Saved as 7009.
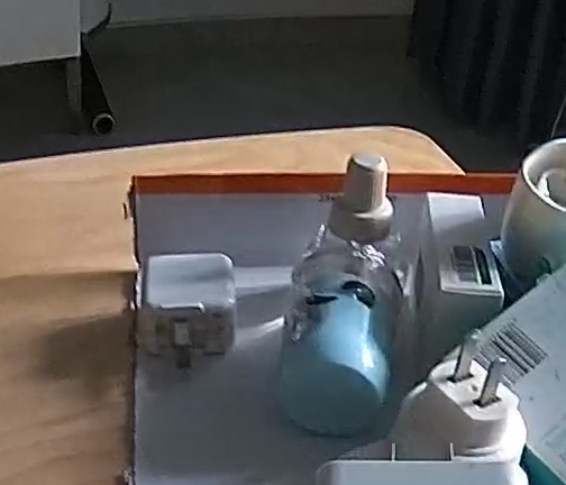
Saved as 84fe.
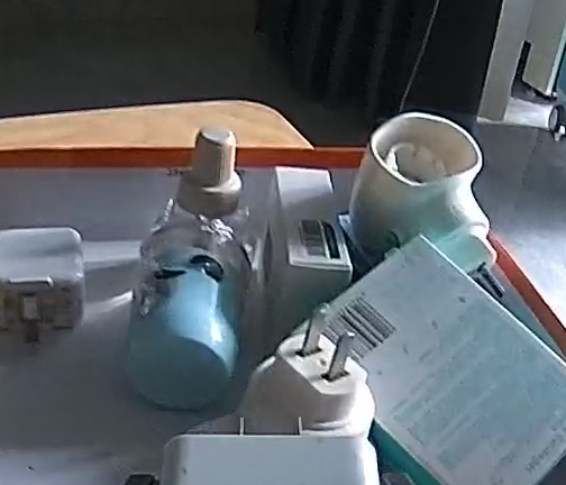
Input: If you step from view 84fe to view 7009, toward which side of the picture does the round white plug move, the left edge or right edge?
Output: Right edge
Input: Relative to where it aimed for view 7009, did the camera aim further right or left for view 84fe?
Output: Right
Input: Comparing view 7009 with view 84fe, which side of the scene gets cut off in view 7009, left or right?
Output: Right
